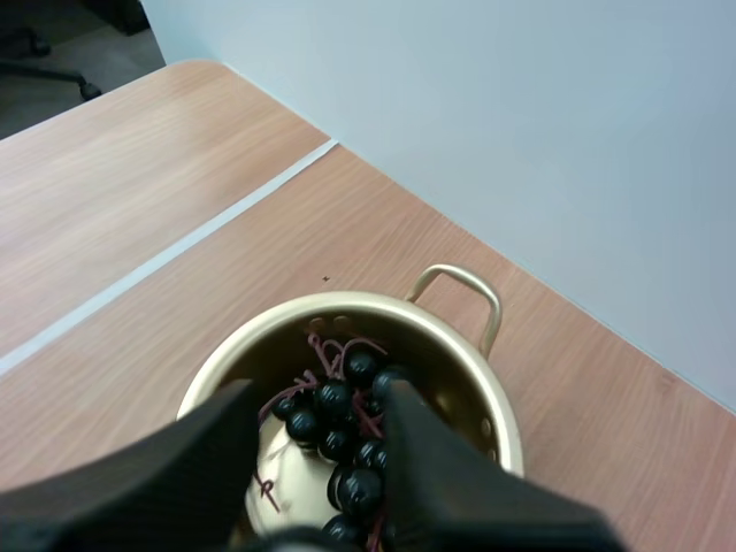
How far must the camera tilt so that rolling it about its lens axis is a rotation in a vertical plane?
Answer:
56°
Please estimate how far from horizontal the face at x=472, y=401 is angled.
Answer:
79°
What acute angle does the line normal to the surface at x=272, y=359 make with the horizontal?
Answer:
14°
